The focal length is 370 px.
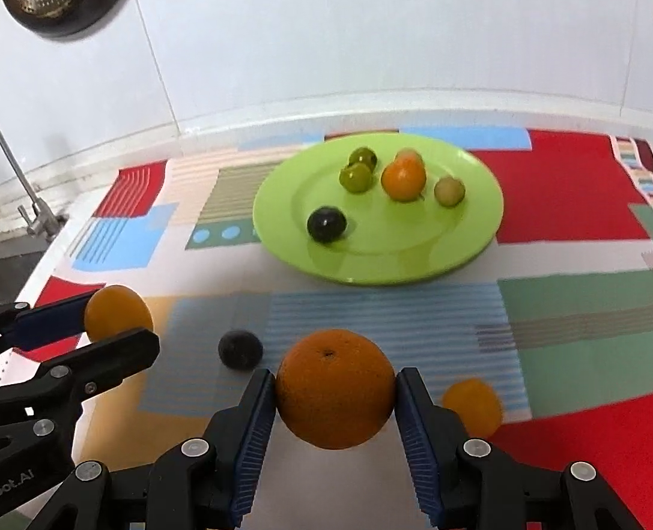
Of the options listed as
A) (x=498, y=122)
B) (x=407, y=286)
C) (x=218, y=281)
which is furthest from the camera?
(x=498, y=122)

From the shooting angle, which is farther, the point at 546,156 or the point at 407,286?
the point at 546,156

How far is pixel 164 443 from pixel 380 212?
0.248 m

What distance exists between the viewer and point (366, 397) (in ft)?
0.353

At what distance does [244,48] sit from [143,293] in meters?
0.281

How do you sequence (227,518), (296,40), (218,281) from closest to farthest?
(227,518) → (218,281) → (296,40)

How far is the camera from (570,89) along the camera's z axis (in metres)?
0.344

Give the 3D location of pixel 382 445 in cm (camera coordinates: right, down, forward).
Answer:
(3.0, 9.9, 18.5)

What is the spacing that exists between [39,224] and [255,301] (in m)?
0.385

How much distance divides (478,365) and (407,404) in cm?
13.1

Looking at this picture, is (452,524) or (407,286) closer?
(452,524)

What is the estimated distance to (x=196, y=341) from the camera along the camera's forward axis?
0.829ft

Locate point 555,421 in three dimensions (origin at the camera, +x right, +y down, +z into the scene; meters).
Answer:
(0.134, 0.090, 0.172)

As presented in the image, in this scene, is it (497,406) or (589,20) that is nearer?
(497,406)

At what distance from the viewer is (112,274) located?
321 mm

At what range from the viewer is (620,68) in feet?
0.994

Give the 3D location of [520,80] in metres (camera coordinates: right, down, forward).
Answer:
(0.224, -0.218, 0.351)

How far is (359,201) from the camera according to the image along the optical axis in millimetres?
332

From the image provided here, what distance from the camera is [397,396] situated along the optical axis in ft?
0.376

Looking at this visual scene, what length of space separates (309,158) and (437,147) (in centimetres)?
13.4

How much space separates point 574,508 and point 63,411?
0.133 metres

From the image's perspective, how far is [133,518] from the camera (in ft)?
0.201

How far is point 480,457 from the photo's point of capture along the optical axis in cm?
7.0
